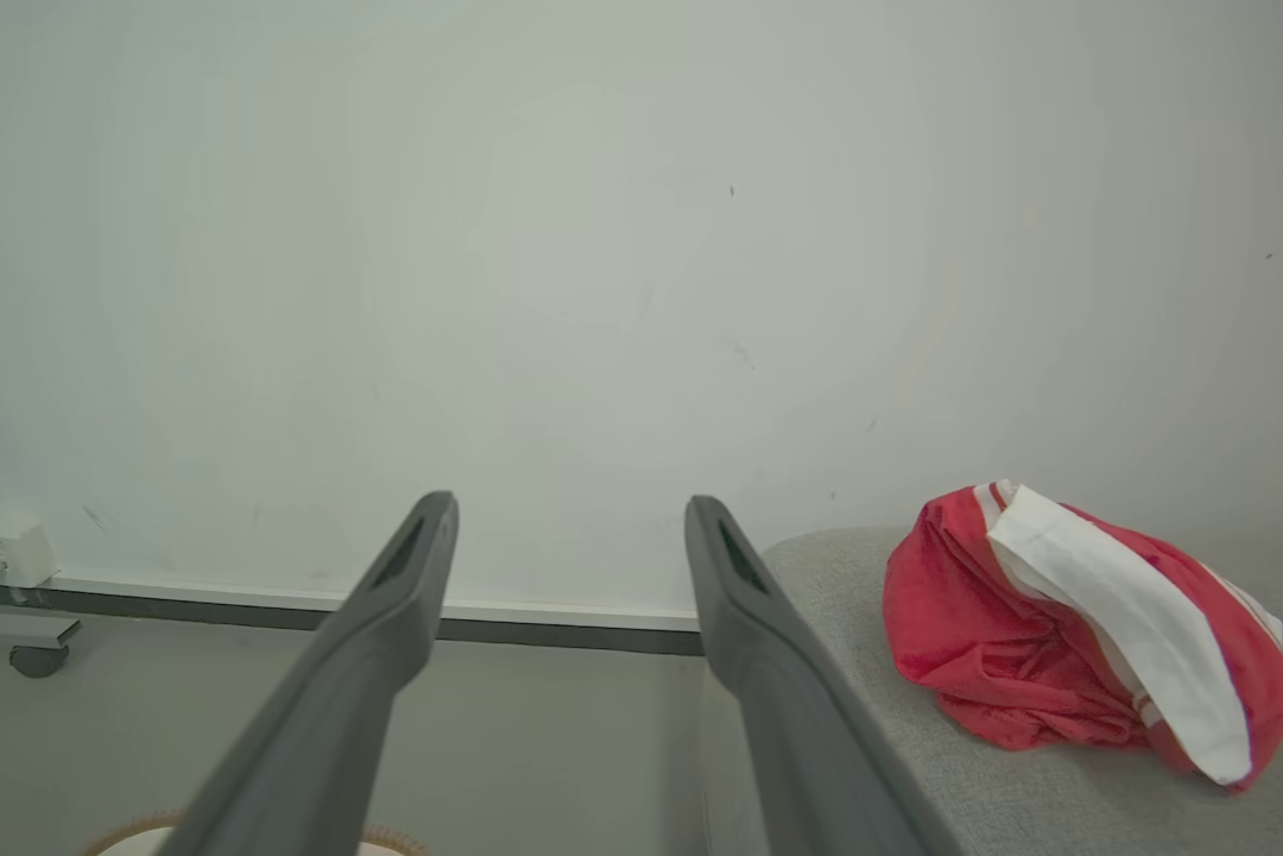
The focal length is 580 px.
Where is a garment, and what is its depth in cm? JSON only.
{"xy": [1079, 624], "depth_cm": 25.3}
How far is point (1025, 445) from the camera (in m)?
0.646
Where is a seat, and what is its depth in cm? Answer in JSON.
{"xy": [1009, 810], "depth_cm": 24.1}
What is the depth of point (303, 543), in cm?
81.6
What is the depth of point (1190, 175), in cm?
51.4
